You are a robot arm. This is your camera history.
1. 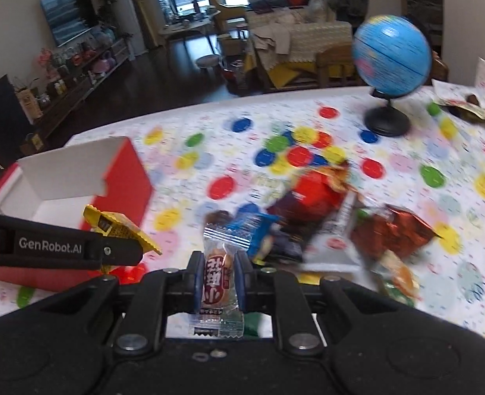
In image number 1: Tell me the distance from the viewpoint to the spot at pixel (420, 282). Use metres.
roughly 0.28 meters

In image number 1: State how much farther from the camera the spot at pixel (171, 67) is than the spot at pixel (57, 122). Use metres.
roughly 0.95 meters

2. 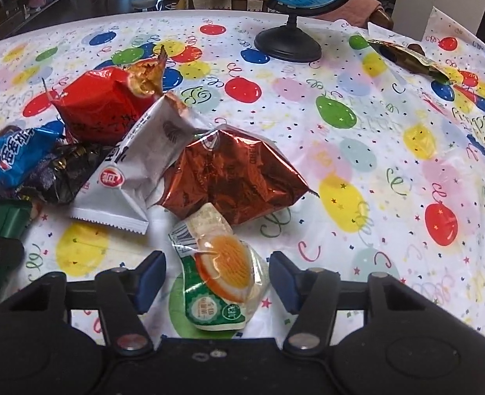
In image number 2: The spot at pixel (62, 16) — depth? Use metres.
roughly 2.45 meters

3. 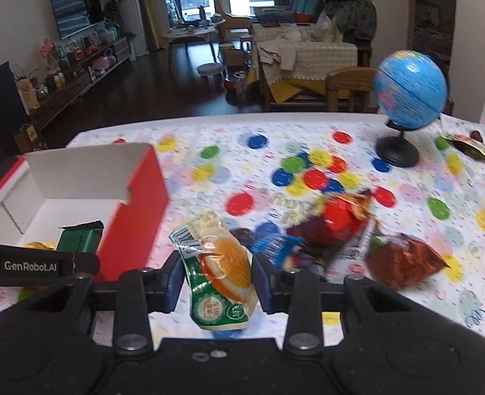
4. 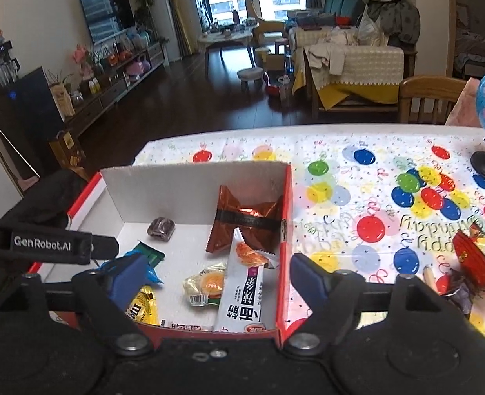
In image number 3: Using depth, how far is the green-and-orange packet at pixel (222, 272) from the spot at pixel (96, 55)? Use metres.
roughly 3.95 meters

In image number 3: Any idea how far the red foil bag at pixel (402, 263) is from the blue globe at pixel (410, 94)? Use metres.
roughly 0.27 meters

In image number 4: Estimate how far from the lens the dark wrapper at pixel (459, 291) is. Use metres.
roughly 0.25 meters

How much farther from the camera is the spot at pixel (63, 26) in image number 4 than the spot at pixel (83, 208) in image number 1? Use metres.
1.76 meters

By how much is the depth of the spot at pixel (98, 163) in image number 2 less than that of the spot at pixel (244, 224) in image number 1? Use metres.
0.14 meters

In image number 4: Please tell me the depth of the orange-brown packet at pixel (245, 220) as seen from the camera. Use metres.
roughly 0.35 meters

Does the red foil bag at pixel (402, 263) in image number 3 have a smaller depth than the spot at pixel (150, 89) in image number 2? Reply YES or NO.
NO

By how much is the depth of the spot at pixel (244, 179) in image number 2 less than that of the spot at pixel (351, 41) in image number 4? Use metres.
1.68 meters

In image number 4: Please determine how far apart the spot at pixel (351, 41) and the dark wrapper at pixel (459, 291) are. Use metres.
roughly 2.10 meters

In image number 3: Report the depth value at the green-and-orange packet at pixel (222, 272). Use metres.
roughly 0.13 meters

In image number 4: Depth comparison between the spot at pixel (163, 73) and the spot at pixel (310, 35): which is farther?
the spot at pixel (163, 73)

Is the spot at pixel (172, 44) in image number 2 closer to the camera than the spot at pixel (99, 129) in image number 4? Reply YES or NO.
YES

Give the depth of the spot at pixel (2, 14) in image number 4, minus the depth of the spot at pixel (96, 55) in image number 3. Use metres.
-1.64 meters

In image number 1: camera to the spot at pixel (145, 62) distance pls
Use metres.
roughly 3.78 meters

